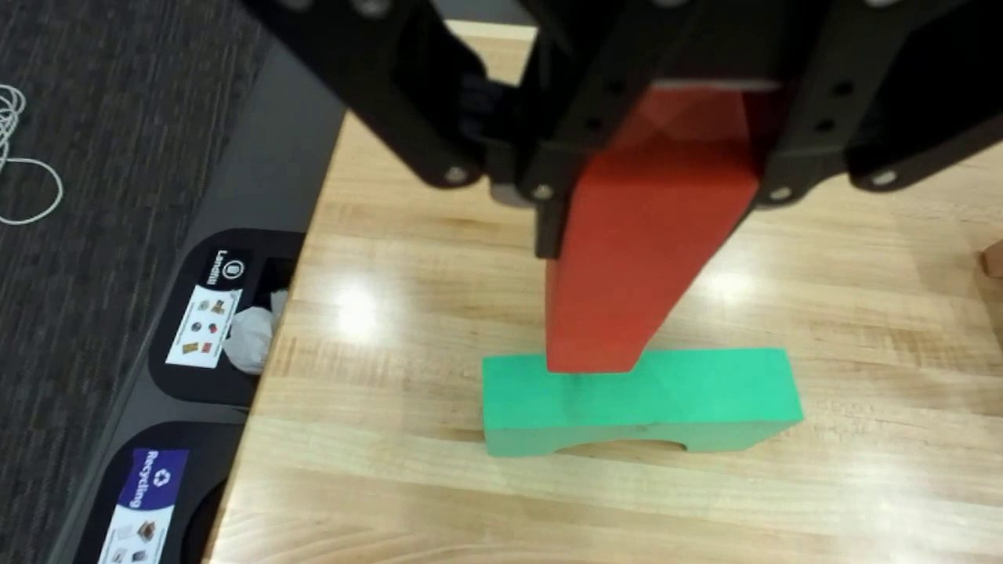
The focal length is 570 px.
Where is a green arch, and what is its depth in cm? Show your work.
Position in the image: (675, 388)
Opposite edges: (483, 405), (798, 397)
Size in the image = sqrt((798 - 483)^2 + (405 - 397)^2) = 315 px
Physical size ≈ 13.1 cm
Distance = focal length * physical size / size in the image = 570 * 13.1 / 315 = 23.7 cm
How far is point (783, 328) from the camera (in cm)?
31.8
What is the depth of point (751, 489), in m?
0.279
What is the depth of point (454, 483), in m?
0.278
